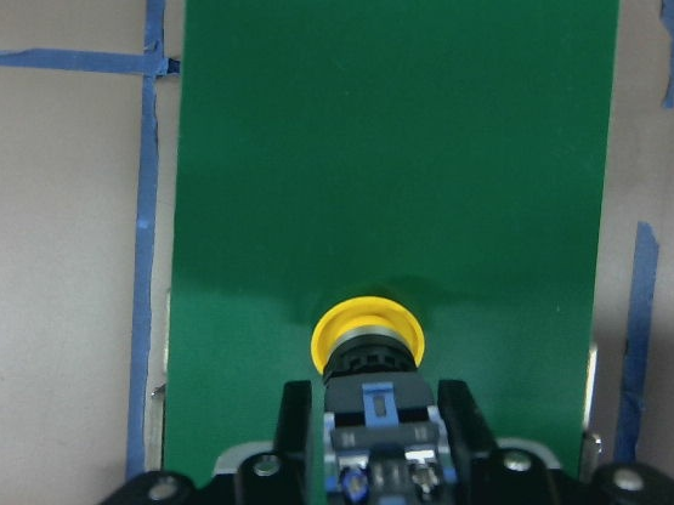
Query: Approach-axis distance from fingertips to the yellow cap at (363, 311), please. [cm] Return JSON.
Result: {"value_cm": 3.3}
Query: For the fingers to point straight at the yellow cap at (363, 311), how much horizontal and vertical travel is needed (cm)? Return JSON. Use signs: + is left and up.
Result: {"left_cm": 0.1, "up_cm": 2.1}
